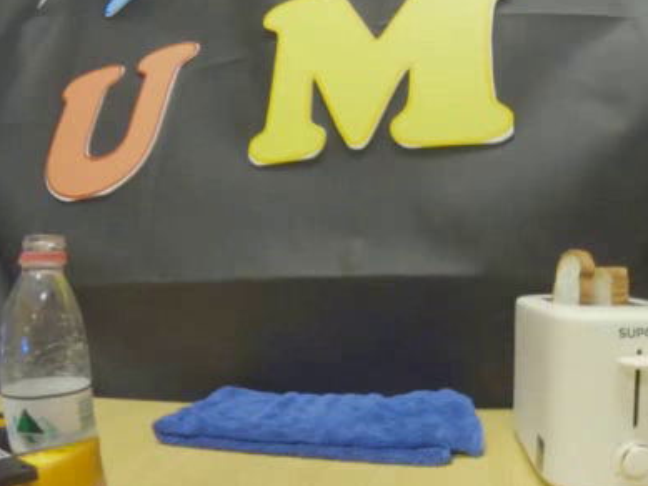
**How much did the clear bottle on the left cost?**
Can't tell from the photo

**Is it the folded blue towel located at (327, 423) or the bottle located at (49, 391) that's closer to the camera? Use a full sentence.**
For the folded blue towel located at (327, 423) versus the bottle located at (49, 391), closer to the camera is the bottle.

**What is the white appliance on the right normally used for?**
Toasting bread

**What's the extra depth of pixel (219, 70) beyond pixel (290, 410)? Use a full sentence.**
Along the viewing axis, pixel (219, 70) lies beyond pixel (290, 410) by 20.8 cm.

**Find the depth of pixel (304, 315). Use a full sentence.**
The depth of pixel (304, 315) is 73.6 cm.

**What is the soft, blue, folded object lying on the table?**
A towel or cloth

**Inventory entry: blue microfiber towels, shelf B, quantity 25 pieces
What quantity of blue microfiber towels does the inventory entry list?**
25 pieces

